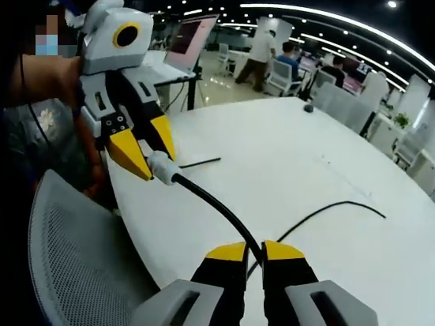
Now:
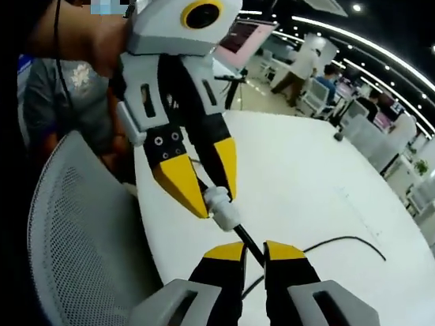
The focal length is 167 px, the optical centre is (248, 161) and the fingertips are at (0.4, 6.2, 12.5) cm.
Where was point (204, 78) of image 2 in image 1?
[140, 80]
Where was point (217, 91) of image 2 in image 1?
[150, 87]
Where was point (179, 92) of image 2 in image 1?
[123, 94]
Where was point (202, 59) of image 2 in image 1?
[137, 68]
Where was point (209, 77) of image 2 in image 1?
[143, 79]
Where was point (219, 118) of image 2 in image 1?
[153, 104]
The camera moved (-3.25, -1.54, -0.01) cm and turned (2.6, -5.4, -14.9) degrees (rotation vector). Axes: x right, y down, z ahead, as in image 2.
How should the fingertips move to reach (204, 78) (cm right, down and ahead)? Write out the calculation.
Match in image 1: (140, 80)
Lens distortion: too large to triangulate
Depth ≈ 13.2 cm
Right of the camera ≈ -3.9 cm
Down from the camera ≈ -7.4 cm
From the fingertips = (right, down, depth) - fingertips = (-3.9, -7.4, 13.2) - (0.4, 6.2, 12.5) = (-4.3, -13.6, 0.7) cm
Would closing now pinch that exact spot? no
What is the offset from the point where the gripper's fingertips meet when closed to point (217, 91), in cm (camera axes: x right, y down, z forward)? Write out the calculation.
Match in image 1: (150, 87)
Lens distortion: too large to triangulate
Depth ≈ 14.1 cm
Right of the camera ≈ -2.9 cm
Down from the camera ≈ -6.3 cm
From the fingertips = (right, down, depth) - fingertips = (-2.9, -6.3, 14.1) - (0.4, 6.2, 12.5) = (-3.3, -12.5, 1.6) cm
Would closing now pinch that exact spot? no
